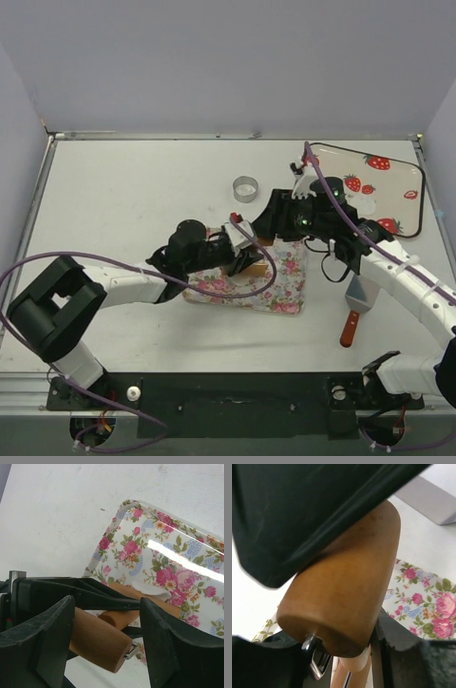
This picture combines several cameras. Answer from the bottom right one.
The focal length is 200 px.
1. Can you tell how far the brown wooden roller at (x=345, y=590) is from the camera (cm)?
6.2
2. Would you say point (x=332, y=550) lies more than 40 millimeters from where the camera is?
Yes
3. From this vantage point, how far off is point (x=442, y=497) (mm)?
347
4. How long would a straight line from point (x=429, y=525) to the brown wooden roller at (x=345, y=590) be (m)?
0.308
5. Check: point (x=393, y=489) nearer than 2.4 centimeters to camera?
No
